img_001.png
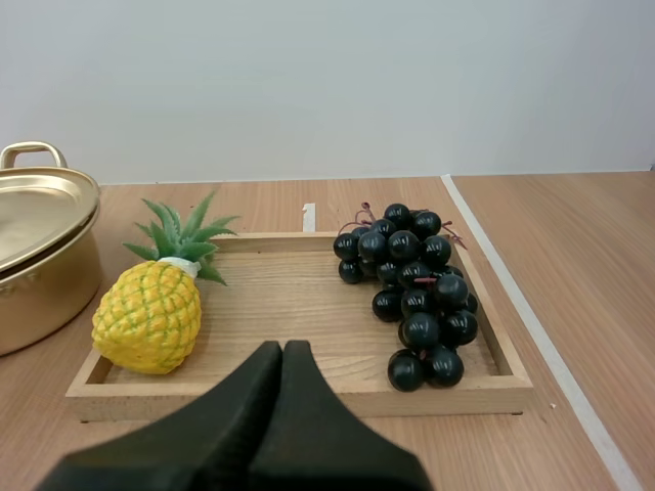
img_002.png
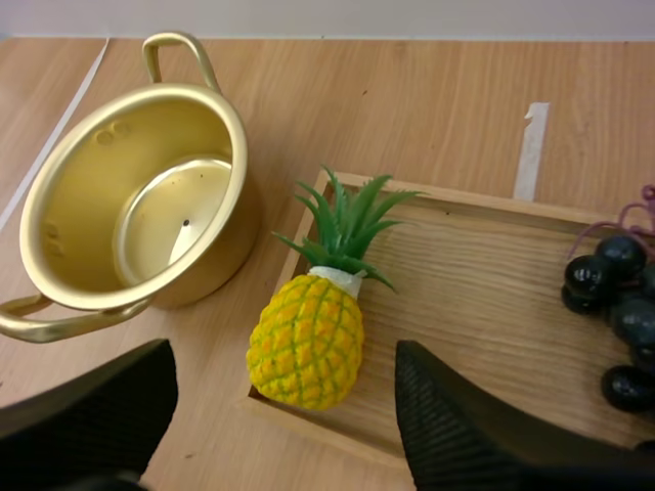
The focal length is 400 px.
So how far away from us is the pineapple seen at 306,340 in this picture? 18.6 centimetres
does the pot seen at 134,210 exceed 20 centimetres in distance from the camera yes
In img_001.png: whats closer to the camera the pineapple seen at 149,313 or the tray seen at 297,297 the pineapple
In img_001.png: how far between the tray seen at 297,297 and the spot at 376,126 23.9 centimetres
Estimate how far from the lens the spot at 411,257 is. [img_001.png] 25.8 centimetres
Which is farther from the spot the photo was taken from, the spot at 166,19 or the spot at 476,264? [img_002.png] the spot at 166,19
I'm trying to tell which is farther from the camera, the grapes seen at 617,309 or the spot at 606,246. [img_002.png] the spot at 606,246
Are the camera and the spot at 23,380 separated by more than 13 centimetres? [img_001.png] yes
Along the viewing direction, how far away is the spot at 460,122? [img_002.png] 28.4 centimetres
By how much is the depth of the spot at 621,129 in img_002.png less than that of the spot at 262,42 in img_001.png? 14.2 centimetres
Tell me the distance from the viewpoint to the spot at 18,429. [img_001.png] 22.8 centimetres
